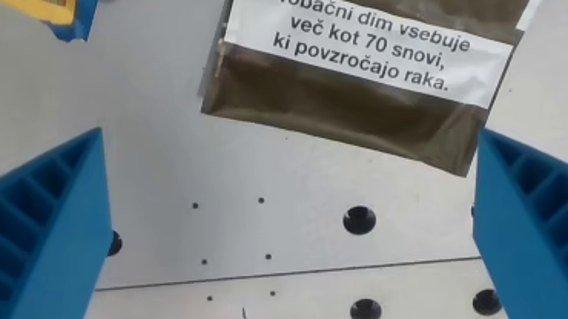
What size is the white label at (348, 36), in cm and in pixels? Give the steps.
Actual span: about 13.8 cm
Edge pixels: (232, 6), (499, 77)
Apparent span = sqrt((499 - 232)^2 + (77 - 6)^2) = 276 px
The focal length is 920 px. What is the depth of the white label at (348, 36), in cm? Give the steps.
Depth = focal length * actual span / apparent span = 920 * 13.8 / 276 = 46.0 cm
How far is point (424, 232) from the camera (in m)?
0.51
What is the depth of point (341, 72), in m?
0.46
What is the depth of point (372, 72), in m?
0.46
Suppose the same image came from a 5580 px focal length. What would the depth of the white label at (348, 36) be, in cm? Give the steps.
Depth = focal length * actual span / apparent span = 5580 * 13.8 / 276 = 279.0 cm
